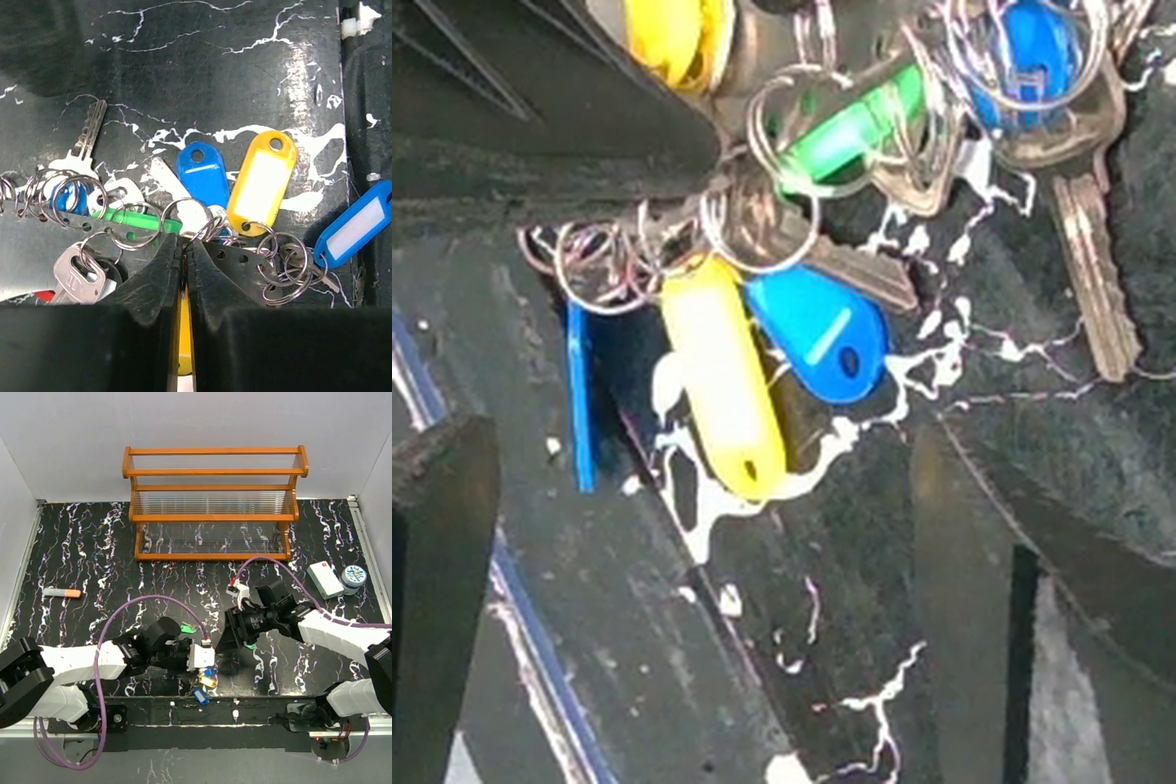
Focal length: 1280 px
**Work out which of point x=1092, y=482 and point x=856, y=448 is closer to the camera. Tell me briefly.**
Should be point x=1092, y=482.

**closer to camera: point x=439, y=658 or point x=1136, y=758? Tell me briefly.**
Point x=1136, y=758, by the look of it.

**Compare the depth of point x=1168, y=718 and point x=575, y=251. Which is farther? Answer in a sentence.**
That would be point x=575, y=251.

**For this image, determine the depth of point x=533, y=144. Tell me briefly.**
Maybe 19.1 cm.

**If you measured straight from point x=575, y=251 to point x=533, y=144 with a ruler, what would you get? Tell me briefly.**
Somewhere around 8.2 cm.

